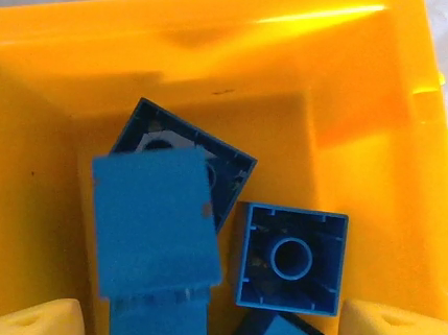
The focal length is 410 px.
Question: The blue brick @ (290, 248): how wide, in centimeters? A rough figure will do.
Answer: about 3 centimeters

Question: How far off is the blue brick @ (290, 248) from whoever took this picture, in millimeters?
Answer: about 135 millimeters

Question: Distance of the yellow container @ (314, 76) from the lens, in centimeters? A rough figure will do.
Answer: about 15 centimeters

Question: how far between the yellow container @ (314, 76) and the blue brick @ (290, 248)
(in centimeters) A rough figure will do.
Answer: about 6 centimeters

